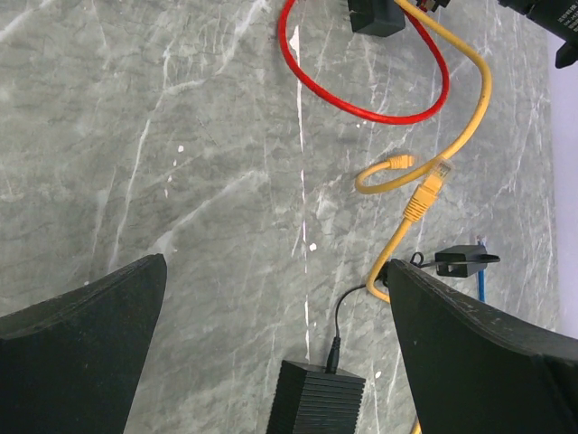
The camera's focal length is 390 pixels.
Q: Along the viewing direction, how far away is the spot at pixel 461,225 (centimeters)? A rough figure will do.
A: 47 centimeters
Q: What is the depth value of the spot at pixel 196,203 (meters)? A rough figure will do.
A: 0.25 meters
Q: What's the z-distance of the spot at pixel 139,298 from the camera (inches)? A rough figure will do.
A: 5 inches
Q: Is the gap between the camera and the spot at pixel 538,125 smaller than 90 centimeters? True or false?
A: true
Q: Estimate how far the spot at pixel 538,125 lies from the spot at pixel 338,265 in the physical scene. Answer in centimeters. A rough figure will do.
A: 54 centimeters
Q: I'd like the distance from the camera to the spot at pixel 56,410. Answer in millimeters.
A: 82 millimeters
